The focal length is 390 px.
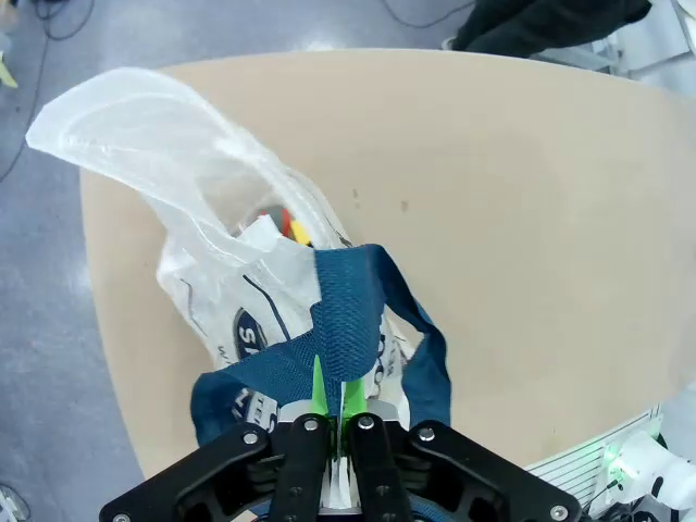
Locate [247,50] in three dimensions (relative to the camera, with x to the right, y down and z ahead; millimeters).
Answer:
(-347, -739, 1186)

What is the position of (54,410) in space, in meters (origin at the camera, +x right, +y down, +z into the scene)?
(-1.170, 0.577, 1.187)

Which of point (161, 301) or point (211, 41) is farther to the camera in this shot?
point (211, 41)

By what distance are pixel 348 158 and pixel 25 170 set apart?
1.423 metres

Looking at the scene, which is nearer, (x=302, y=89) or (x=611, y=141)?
(x=302, y=89)

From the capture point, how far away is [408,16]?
4.120 ft

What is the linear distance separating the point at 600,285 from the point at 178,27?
4.810 ft

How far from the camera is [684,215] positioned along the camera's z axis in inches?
20.71

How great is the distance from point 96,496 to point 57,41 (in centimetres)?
188.8

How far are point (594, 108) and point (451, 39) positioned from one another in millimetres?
986

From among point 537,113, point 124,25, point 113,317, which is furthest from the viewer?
point 124,25

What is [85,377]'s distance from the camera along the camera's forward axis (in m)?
1.204

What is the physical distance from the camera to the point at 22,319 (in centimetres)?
114.2

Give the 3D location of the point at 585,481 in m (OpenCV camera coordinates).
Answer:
(0.579, 0.526, 0.738)

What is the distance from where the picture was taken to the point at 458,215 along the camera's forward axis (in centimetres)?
45.2

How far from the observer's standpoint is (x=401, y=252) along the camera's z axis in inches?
17.56

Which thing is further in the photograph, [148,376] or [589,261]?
[589,261]

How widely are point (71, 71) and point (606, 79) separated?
1.637 metres

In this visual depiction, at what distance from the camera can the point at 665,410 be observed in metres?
0.774

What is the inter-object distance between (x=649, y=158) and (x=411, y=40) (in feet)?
3.407

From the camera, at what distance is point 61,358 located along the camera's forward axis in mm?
1180

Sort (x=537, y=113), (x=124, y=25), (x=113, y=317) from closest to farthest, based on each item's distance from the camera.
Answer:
(x=113, y=317) → (x=537, y=113) → (x=124, y=25)

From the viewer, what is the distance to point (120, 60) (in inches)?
44.28
